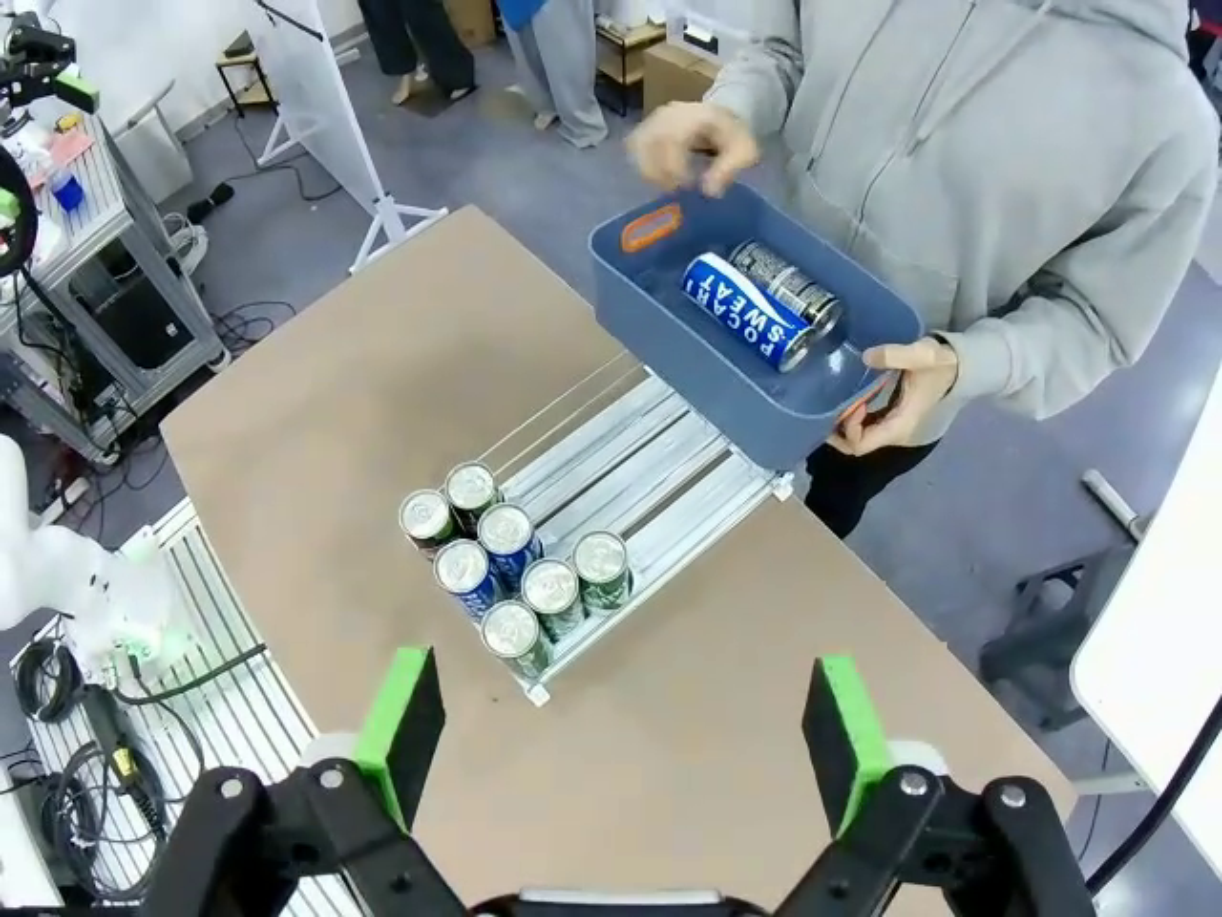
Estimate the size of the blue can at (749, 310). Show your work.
Actual span ≈ 13.9 cm
Endpoints: (691, 263), (805, 356)
Apparent span = sqrt((805 - 691)^2 + (356 - 263)^2) = 147 px
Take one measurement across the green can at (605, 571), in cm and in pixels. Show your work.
Actual span ≈ 4.5 cm
Endpoints: (580, 577), (628, 567)
Apparent span = sqrt((628 - 580)^2 + (577 - 567)^2) = 49 px
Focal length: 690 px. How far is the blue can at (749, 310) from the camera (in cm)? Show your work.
Depth = focal length * actual span / apparent span = 690 * 13.9 / 147 = 65.2 cm
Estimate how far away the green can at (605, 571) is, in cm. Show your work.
Depth = focal length * actual span / apparent span = 690 * 4.5 / 49 = 63.4 cm
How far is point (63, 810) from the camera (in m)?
0.71
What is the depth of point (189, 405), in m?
0.88
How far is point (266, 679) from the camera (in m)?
0.84
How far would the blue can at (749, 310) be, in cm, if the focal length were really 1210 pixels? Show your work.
Depth = focal length * actual span / apparent span = 1210 * 13.9 / 147 = 114.4 cm
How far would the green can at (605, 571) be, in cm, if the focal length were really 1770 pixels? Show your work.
Depth = focal length * actual span / apparent span = 1770 * 4.5 / 49 = 162.6 cm
